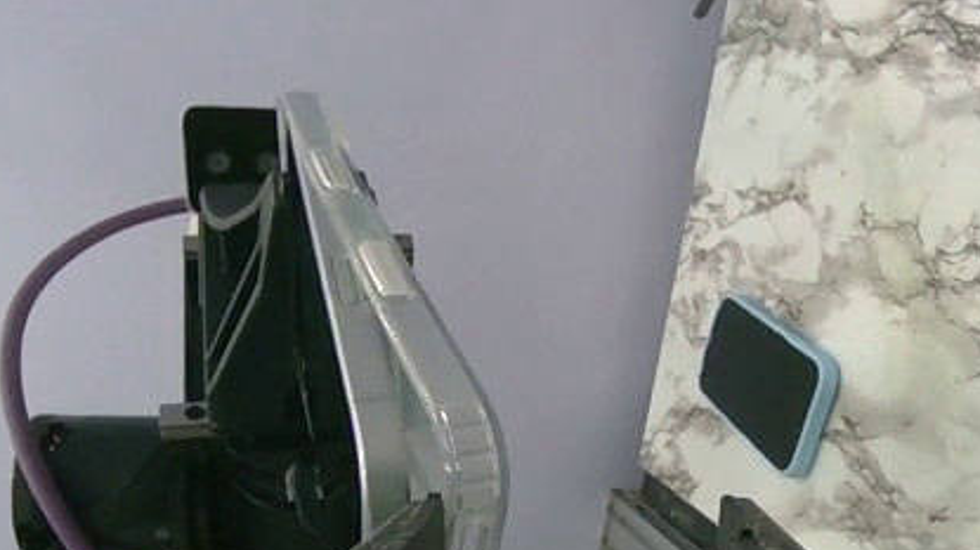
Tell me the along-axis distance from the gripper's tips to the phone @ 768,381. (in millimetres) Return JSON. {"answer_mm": 295}
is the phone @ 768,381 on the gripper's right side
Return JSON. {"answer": true}
